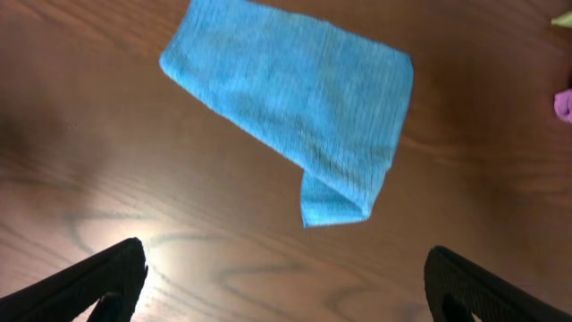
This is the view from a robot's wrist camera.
[request] Under 60 cm from the camera, the surface at (472, 259)? Yes or no?
[reply] yes
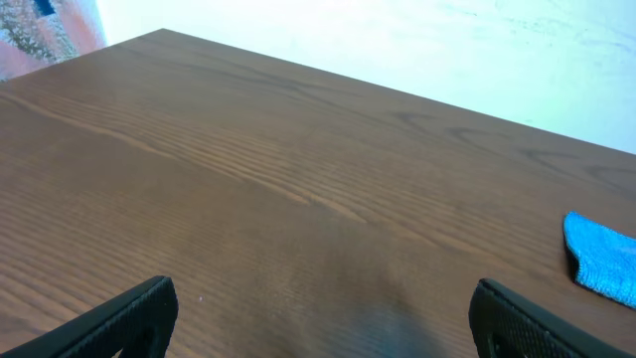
[request] Under 17 cm from the camera, the surface at (91, 191)? Yes or no?
[reply] no
